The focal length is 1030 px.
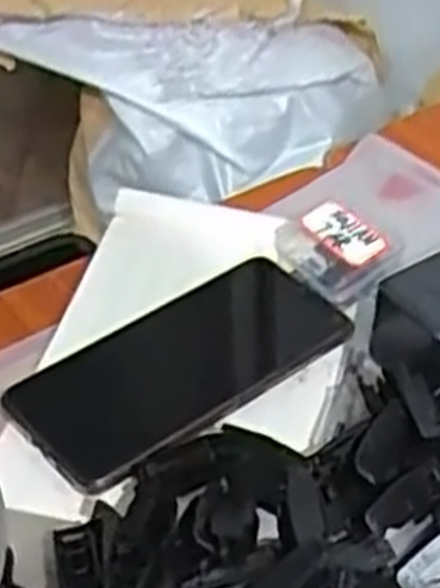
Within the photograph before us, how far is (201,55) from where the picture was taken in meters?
1.13

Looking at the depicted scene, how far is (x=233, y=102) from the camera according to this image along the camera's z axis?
113.9cm

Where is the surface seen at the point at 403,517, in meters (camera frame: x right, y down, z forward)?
(0.078, 0.094, 0.427)

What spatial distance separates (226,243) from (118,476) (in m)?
0.16

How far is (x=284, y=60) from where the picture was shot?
115.2 cm

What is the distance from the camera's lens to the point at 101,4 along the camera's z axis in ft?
3.97

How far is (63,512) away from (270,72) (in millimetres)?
781

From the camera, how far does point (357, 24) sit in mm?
1180

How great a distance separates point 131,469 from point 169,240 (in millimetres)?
156

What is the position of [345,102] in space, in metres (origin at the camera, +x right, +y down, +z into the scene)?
(0.146, -0.218, 1.221)

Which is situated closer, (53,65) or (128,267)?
(128,267)

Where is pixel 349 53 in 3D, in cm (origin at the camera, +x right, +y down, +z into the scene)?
(14.4, -26.4, 117.8)

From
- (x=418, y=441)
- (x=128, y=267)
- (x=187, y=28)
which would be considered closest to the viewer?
(x=418, y=441)

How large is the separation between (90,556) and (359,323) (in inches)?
7.73

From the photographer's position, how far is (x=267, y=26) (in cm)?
114.3

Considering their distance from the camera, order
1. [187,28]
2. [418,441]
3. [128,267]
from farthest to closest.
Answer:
[187,28] → [128,267] → [418,441]

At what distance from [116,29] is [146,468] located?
76.4cm

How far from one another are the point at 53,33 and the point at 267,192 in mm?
556

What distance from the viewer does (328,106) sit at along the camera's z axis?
1207mm

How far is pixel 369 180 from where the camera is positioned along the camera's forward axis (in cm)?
63.7

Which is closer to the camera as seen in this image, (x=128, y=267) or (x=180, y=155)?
(x=128, y=267)

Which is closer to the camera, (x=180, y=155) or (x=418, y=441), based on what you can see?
(x=418, y=441)

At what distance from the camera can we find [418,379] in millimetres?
486
